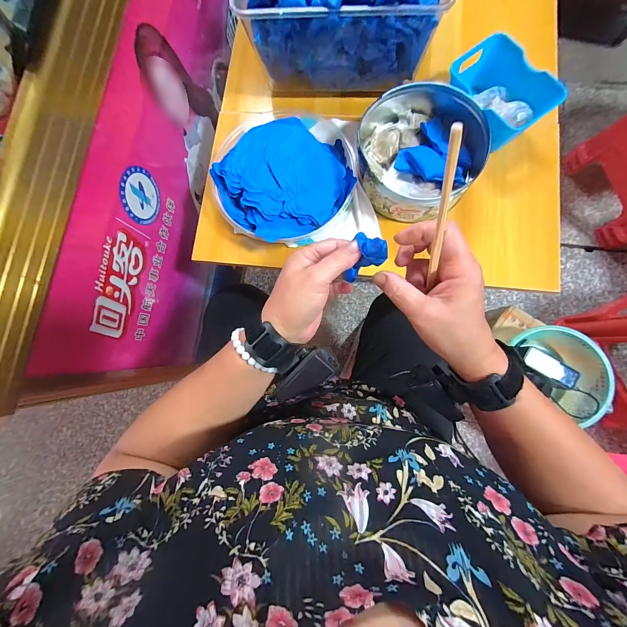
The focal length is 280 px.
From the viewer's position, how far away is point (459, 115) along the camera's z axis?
0.43 m

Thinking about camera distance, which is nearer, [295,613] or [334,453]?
[295,613]

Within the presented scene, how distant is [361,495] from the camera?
200 millimetres

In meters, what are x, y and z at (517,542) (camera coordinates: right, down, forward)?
(0.135, 0.151, 0.183)

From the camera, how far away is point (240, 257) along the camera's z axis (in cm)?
47.3

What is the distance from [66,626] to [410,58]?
2.241 ft

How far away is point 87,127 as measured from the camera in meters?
0.35

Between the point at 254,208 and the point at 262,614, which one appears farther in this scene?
the point at 254,208

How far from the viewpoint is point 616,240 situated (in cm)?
81.9

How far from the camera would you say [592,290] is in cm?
85.8

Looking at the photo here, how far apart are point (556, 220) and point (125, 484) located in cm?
64.2

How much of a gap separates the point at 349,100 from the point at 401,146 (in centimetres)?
14.7

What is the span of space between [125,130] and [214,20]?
302mm

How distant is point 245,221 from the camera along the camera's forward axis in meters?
0.45

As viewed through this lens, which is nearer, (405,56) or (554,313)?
(405,56)

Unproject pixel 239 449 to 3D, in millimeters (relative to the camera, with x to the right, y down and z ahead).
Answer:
(-60, 112, 226)

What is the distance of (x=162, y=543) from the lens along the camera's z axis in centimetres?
18.0

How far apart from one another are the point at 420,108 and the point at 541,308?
29.36 inches

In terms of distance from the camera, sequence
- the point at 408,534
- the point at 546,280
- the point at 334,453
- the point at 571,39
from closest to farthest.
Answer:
the point at 408,534
the point at 334,453
the point at 546,280
the point at 571,39

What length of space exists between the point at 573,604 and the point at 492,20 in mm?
787

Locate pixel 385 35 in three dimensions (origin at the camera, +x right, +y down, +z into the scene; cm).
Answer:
(10.4, -39.8, 39.6)

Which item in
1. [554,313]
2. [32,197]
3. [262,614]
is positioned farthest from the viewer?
[554,313]

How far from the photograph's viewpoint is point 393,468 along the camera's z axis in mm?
222
